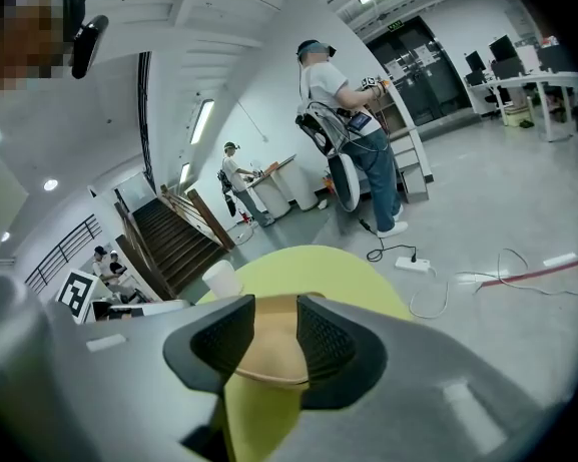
[request] Say which is more distant from the camera: point (269,101) or point (379,254).
[reply] Point (269,101).
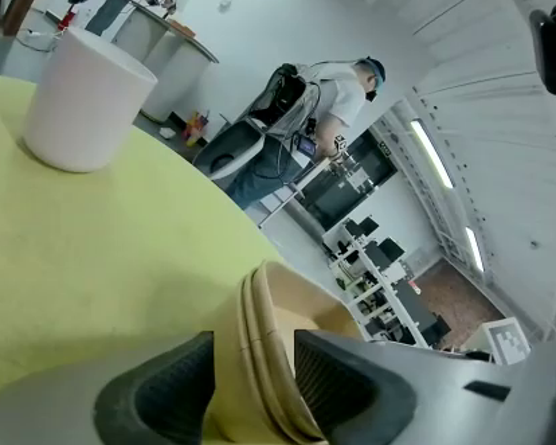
[request] Say which is more distant from the camera: point (419,157) or point (204,86).
[reply] Point (419,157).
